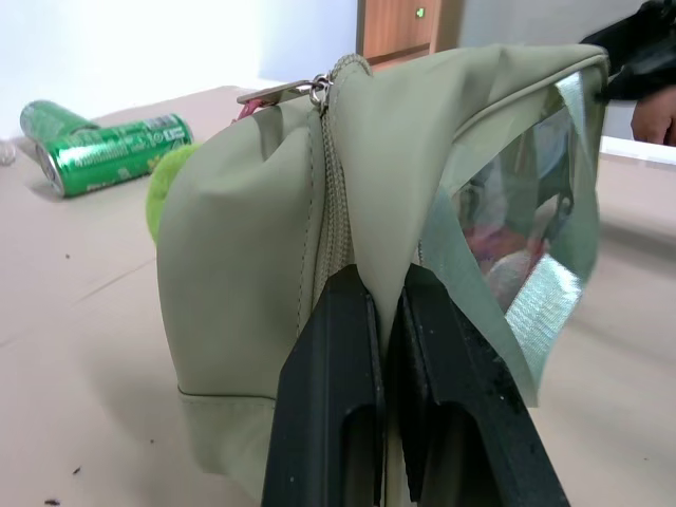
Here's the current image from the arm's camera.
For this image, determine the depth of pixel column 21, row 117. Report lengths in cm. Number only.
48.7
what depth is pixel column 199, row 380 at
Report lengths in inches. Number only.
4.7
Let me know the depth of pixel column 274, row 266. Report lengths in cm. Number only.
10.7
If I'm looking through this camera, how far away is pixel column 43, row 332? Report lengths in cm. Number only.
24.8
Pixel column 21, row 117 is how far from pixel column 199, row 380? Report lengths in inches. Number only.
21.1
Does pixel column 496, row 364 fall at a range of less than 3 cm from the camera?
No
